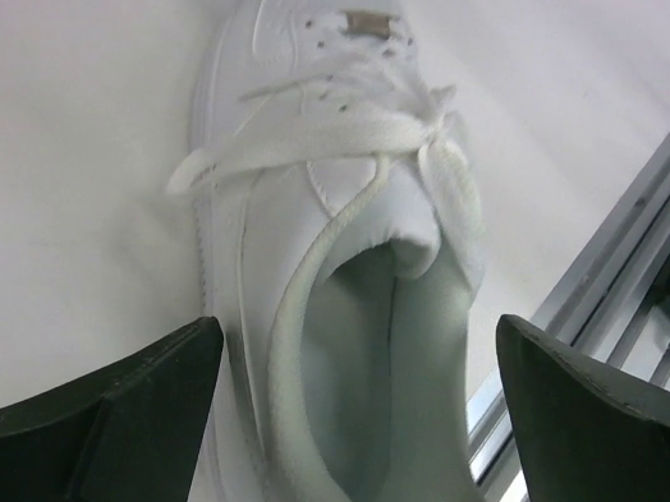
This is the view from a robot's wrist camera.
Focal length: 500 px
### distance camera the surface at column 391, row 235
137 mm or so.

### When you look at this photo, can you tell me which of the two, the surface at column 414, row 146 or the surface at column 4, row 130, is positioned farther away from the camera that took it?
The surface at column 4, row 130 sits farther back.

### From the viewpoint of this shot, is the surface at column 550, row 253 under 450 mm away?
yep

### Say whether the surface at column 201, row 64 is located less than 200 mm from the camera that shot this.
nope

